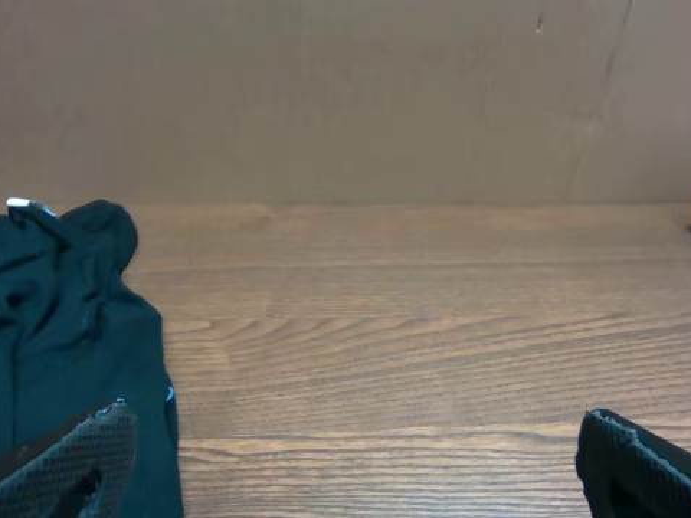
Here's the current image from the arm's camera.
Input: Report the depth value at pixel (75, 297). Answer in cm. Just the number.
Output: 36.1
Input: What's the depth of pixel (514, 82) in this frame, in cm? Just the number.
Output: 54.6
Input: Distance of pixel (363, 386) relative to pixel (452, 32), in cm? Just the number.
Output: 39.7
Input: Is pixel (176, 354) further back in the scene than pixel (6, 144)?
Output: no
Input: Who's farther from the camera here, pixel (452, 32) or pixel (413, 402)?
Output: pixel (452, 32)
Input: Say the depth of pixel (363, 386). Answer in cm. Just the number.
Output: 33.6
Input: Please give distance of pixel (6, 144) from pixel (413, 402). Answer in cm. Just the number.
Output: 55.7
